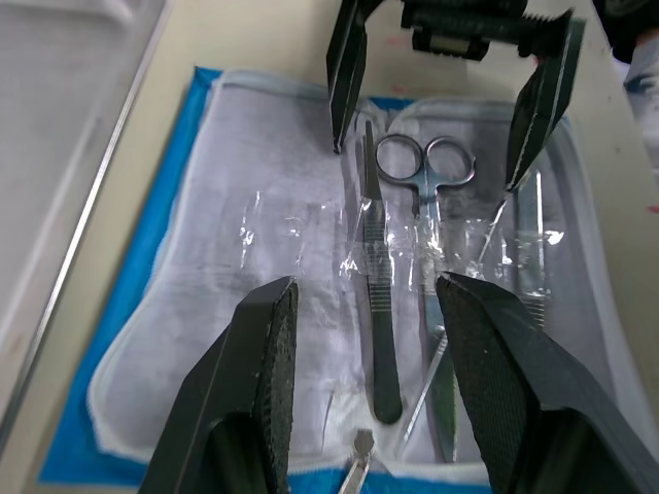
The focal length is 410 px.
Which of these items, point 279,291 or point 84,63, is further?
point 84,63

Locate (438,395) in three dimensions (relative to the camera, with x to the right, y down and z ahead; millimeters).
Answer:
(36, 49, 134)

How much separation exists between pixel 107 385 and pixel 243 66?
15.8cm

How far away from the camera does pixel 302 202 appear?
164 mm

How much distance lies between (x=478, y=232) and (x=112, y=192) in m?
0.148

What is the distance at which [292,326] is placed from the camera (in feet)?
0.326

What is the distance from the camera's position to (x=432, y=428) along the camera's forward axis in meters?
0.129

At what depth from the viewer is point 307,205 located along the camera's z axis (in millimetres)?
163

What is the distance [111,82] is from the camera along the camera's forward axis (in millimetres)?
196

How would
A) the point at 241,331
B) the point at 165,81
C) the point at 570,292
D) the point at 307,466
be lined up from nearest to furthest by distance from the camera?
1. the point at 241,331
2. the point at 307,466
3. the point at 570,292
4. the point at 165,81

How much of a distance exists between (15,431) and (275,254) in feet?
0.324

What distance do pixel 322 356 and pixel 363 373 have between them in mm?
15

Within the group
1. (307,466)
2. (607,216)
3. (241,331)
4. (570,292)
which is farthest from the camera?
(607,216)

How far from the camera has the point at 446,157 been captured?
0.178 m

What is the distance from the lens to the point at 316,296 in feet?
0.480

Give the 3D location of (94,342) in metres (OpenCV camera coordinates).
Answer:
(-0.078, 0.032, 0.133)

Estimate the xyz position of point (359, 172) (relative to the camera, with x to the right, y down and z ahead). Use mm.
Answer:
(13, -31, 172)

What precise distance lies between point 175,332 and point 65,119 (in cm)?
12.2

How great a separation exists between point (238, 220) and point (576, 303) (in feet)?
0.431

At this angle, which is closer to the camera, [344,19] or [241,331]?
[241,331]

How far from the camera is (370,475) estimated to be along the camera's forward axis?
123 mm

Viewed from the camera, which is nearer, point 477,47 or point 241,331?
point 241,331

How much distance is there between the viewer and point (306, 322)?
0.142 meters
